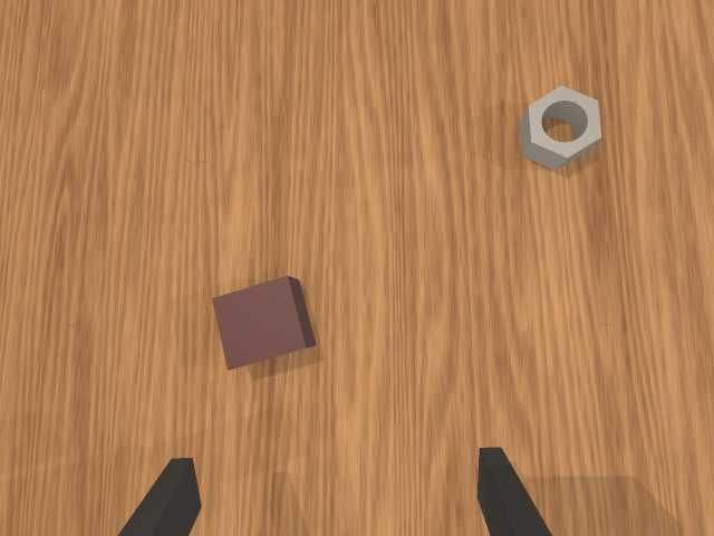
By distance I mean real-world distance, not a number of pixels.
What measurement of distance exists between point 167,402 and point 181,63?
0.159 m

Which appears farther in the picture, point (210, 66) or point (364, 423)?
point (210, 66)

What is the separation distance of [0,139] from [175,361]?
5.83 inches

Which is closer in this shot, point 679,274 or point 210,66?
point 679,274

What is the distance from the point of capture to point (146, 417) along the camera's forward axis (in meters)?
0.177

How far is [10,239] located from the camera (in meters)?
0.196

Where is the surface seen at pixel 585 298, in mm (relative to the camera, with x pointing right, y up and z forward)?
(90, -12, 160)

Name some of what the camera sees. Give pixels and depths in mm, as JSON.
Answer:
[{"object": "block", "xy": [263, 322], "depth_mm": 157}, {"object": "nut", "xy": [568, 112], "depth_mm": 164}]

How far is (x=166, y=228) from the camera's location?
0.187 metres

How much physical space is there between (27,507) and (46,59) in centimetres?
21.4

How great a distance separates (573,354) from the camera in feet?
0.519

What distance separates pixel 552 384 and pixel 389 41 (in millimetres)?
163

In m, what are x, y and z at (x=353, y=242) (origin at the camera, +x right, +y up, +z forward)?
(-0.002, 0.011, 0.175)

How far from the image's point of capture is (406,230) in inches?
6.80

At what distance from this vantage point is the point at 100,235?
19.1 cm

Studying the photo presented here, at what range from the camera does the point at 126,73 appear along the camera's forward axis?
0.200 metres

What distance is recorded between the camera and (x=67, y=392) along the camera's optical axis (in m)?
0.183

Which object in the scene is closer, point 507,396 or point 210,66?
point 507,396
